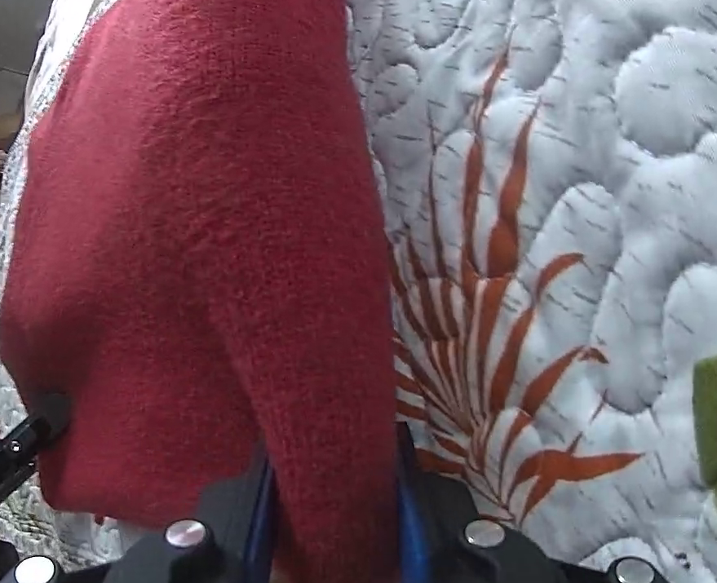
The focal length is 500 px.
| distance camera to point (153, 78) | 0.11 meters. |
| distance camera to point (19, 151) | 0.69 meters. |
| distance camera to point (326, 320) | 0.09 meters. |
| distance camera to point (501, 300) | 0.10 meters. |
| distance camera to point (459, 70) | 0.11 meters. |
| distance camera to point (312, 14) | 0.12 meters. |
